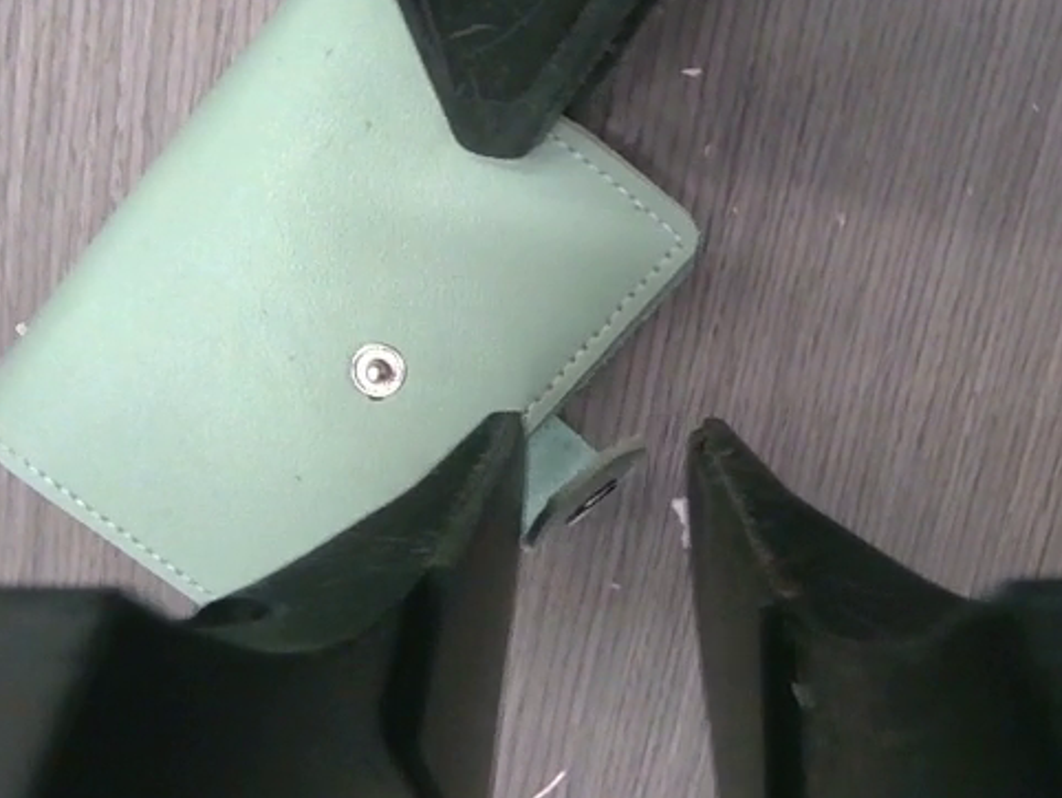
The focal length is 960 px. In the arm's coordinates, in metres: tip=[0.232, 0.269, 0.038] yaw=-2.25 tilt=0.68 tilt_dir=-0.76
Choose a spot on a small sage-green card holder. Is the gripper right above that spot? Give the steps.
Small sage-green card holder: at (347, 287)
Where the gripper would land: (592, 395)
Offset right in the image ≈ -0.039 m
Offset up in the image ≈ 0.023 m
Image right, in the arm's axes = (cos(yaw), sin(yaw)) = (cos(-2.25), sin(-2.25)) = (-0.628, -0.778)
Image up, in the arm's axes = (-sin(yaw), cos(yaw)) = (0.778, -0.628)
Move = offset right × image right + offset up × image up = -0.039 × (-0.628, -0.778) + 0.023 × (0.778, -0.628) = (0.042, 0.016) m
Goal = tip + move = (0.232, 0.269) + (0.042, 0.016) = (0.274, 0.285) m
Length of the move = √(0.042² + 0.016²) = 0.045 m
Lined up (within 0.02 m)? 0.045 ≥ 0.02, so no
